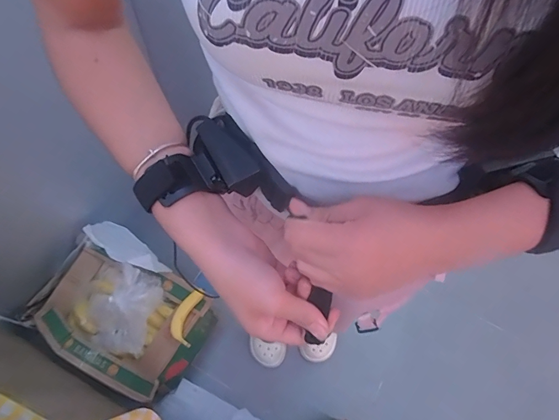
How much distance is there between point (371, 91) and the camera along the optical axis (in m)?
0.200

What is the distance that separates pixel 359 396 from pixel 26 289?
1068 mm

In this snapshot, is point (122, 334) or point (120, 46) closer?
point (120, 46)

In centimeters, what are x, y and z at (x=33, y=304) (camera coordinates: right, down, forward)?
(-73.4, 28.3, 113.4)

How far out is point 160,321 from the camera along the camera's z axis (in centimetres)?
112.2

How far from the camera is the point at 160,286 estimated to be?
1.094 m

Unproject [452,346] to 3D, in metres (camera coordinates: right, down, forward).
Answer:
(0.579, 0.458, 1.271)

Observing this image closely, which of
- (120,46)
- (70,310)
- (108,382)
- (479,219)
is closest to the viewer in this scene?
(479,219)

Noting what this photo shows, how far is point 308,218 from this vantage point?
0.883ft

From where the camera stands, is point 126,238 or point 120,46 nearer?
point 120,46

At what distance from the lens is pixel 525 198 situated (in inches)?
10.45

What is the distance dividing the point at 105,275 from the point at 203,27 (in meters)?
1.081

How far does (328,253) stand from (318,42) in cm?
13.4

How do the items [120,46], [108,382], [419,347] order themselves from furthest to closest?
[419,347] → [108,382] → [120,46]

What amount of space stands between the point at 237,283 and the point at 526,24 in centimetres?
23.0

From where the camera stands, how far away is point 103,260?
114.5cm

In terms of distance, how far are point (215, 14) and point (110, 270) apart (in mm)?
1090

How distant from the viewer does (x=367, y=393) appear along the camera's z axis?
1225 millimetres

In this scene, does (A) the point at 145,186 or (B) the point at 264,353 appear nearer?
(A) the point at 145,186

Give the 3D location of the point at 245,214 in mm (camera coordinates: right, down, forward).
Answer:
(-35, 4, 392)

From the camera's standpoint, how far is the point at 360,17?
0.555 ft

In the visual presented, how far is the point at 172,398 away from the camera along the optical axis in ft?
3.665

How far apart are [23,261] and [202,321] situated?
0.513 meters
